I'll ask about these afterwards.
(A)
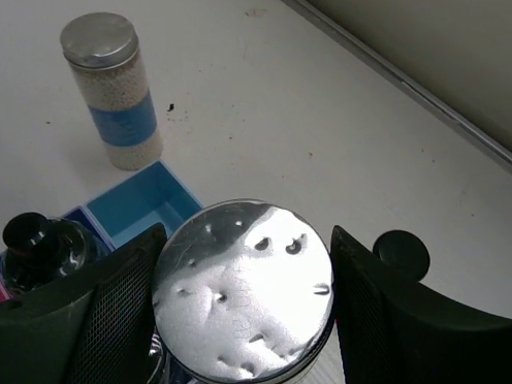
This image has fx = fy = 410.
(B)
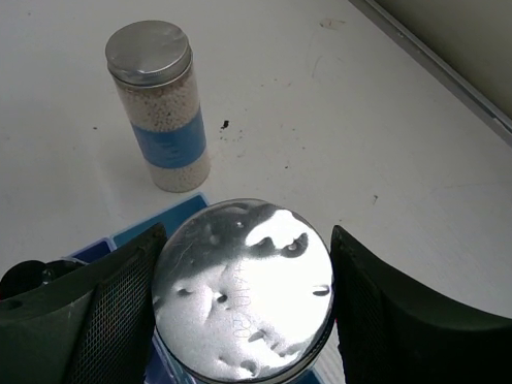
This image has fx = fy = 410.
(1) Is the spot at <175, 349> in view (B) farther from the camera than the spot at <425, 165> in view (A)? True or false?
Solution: false
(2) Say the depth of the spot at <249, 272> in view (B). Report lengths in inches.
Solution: roughly 4.8 inches
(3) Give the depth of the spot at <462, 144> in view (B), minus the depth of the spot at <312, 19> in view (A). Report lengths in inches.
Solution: -6.7 inches
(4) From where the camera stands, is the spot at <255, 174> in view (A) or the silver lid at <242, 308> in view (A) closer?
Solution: the silver lid at <242, 308> in view (A)
